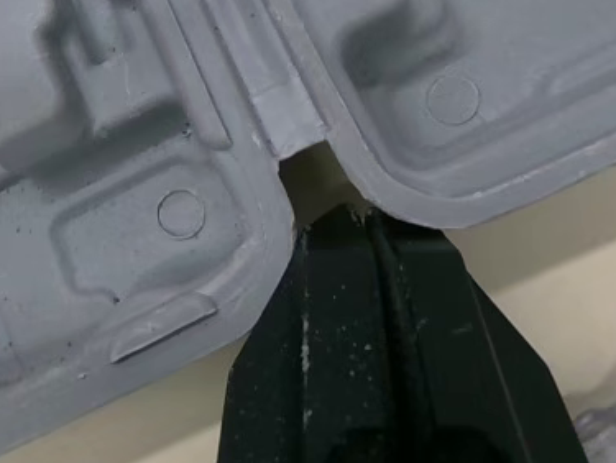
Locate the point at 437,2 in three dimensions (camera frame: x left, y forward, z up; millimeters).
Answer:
(-20, 99, 36)

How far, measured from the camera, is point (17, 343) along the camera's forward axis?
10.5 cm

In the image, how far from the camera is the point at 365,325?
0.066 m

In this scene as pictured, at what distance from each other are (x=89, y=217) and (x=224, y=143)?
0.031 meters

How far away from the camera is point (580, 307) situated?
0.101 metres

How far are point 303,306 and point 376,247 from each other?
18 mm

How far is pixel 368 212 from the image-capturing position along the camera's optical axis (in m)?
0.090

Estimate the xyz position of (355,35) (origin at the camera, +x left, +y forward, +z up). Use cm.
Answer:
(-0.7, 9.2, 2.9)

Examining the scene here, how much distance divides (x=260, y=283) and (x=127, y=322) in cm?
2.2

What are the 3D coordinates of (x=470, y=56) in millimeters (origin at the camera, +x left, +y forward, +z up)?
(-26, 101, 28)

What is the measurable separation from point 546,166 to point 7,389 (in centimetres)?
8.2

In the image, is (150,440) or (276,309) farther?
(150,440)

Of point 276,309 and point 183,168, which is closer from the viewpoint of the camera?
point 276,309

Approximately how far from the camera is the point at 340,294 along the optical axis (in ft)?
0.223

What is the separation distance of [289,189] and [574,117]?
0.139 ft

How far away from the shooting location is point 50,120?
0.095 metres

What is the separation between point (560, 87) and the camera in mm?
98

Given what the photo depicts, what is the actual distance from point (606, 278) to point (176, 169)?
6.9cm

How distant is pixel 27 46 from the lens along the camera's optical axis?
9.5cm

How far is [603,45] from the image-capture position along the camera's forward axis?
0.320 feet
